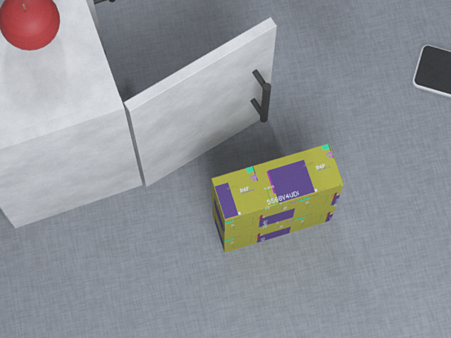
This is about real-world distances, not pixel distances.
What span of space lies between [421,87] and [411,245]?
24.3 cm

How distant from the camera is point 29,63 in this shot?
1.474 metres

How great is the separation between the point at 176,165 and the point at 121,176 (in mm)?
98

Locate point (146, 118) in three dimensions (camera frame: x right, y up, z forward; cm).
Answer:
(-9.9, 6.3, 151.6)

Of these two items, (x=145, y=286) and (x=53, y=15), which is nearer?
(x=53, y=15)

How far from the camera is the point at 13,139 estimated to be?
4.745ft

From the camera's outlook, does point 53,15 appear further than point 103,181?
No

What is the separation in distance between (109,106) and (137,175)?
289 millimetres

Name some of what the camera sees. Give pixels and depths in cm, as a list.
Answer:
- box (275, 197): 157.9 cm

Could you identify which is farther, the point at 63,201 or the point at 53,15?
the point at 63,201

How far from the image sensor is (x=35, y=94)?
1.463 meters

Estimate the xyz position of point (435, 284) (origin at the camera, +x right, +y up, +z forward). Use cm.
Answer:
(30.3, -16.6, 174.8)

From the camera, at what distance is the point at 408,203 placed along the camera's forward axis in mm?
1782

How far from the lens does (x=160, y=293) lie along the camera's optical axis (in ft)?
5.719

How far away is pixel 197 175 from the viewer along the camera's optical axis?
5.883 feet

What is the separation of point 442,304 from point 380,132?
0.893ft

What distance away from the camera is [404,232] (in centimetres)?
177.0

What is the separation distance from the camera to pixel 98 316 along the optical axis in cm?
173.4
